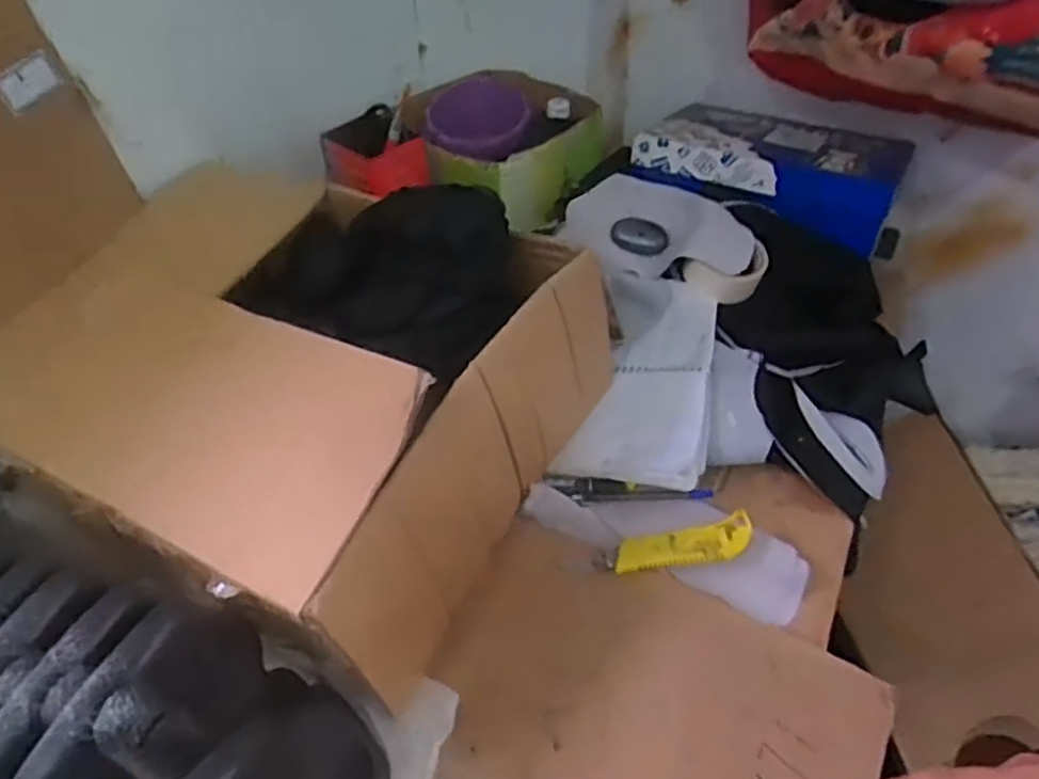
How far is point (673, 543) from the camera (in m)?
0.661
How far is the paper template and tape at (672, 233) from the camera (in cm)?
92.6
